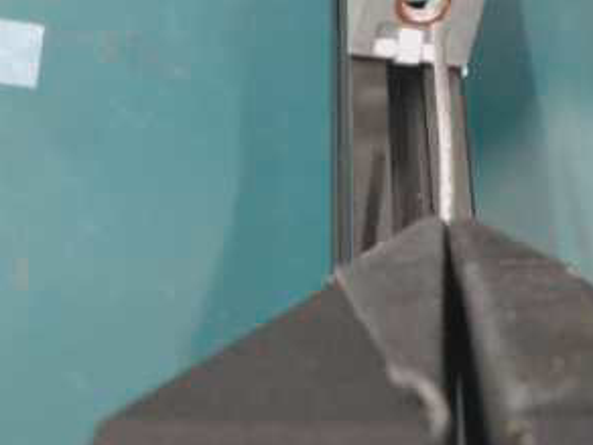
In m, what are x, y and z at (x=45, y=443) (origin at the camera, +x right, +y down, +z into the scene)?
(-0.038, 0.034, 0.206)

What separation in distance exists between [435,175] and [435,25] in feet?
0.088

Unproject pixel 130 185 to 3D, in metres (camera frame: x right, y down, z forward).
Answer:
(-0.030, -0.007, 0.242)

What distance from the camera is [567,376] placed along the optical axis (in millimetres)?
92

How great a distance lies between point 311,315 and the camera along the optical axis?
11.1cm

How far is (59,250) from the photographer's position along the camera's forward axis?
23.0 cm

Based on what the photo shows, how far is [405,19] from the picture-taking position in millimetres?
212

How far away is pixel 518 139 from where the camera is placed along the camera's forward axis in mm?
265

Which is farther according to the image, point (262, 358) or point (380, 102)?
point (380, 102)

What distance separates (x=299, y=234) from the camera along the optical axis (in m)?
0.241

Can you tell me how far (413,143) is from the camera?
21.0 centimetres

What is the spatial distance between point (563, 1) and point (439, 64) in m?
0.092

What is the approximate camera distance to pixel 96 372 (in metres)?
0.216

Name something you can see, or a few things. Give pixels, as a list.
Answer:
- very thin pale grey-white wire [445, 157]

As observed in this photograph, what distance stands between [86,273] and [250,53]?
65mm

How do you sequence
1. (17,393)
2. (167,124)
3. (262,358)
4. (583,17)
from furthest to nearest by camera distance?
(583,17) > (167,124) > (17,393) > (262,358)

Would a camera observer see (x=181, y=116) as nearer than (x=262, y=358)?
No
